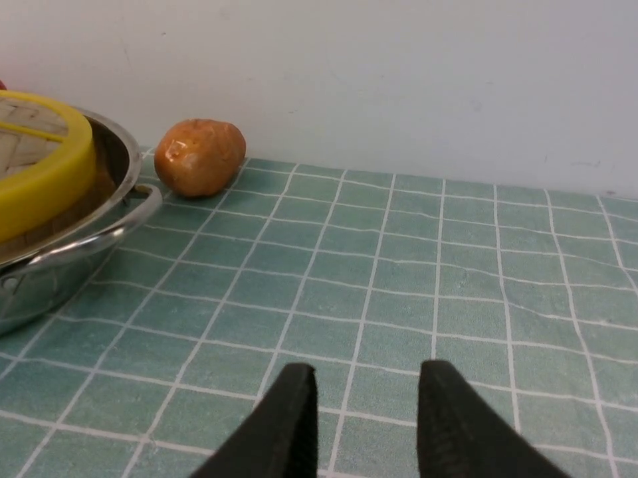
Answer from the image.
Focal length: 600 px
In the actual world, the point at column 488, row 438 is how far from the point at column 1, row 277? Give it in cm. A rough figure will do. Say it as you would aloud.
thirty-one centimetres

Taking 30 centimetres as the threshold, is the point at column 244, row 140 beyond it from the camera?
yes

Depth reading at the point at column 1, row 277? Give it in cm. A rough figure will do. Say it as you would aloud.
thirty-three centimetres

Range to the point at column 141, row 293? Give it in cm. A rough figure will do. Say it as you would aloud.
forty-three centimetres

